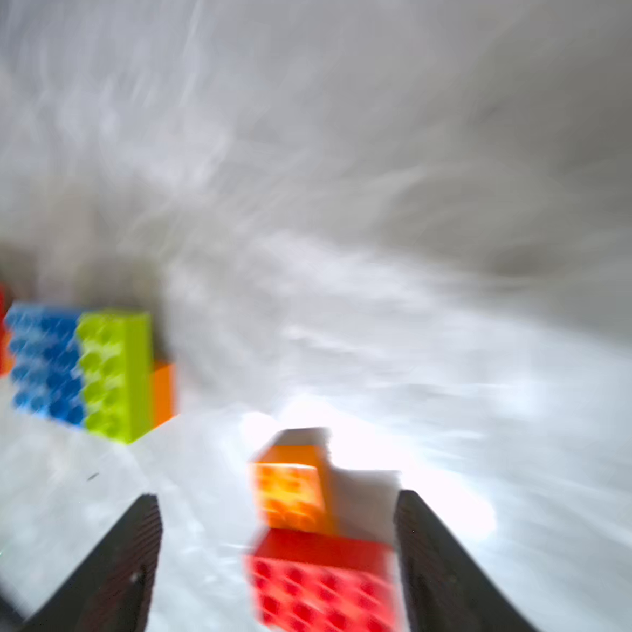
Does the small orange plastic brick at (290,470) stay within the width that fits between gripper fingers opened to 80 millimeters? -> yes
Moving the orange lego brick at (165,389) toward the small orange plastic brick at (290,470): is that a move to the left or to the right in this view? -> right
